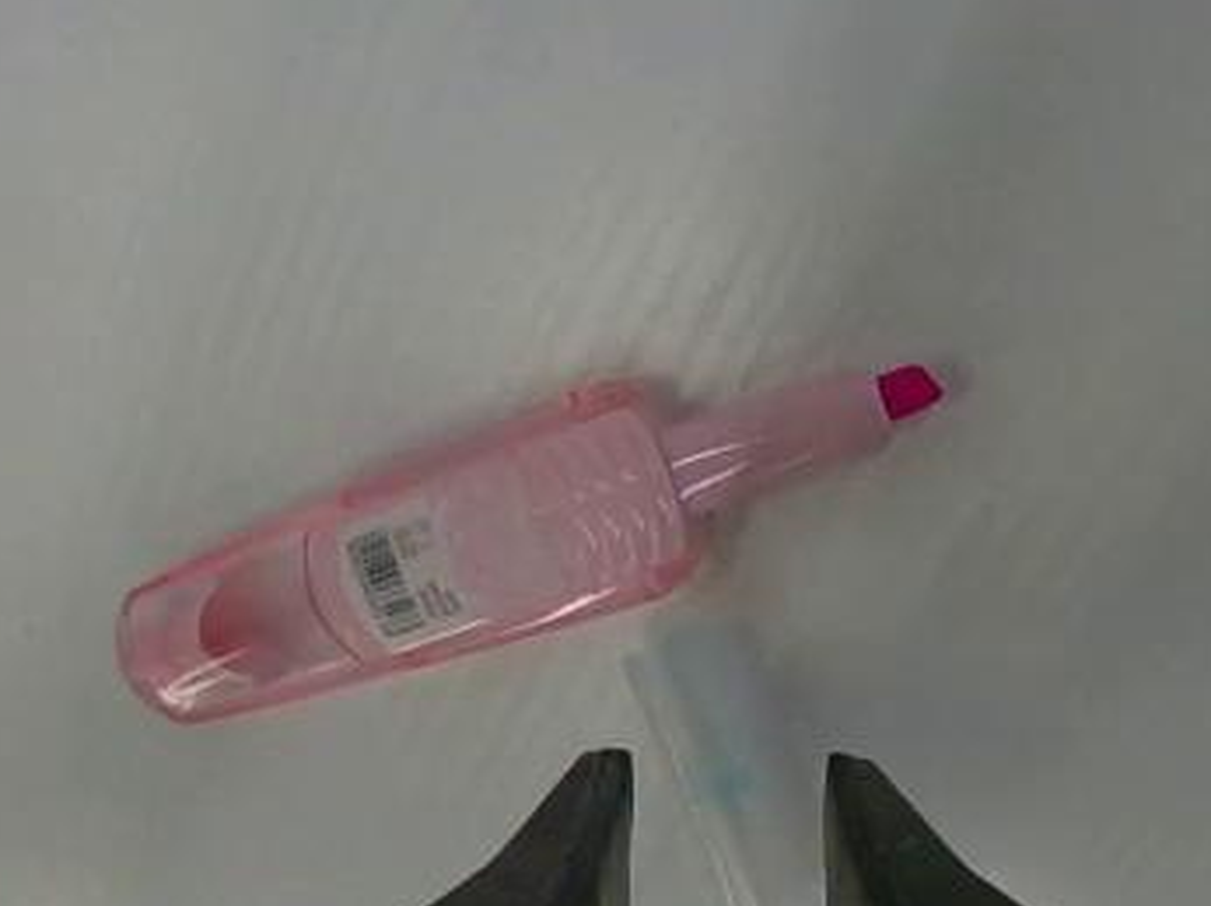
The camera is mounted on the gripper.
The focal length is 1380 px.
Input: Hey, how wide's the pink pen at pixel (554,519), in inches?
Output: Approx. 1.0 inches
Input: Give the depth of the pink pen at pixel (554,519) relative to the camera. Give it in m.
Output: Approx. 0.160 metres
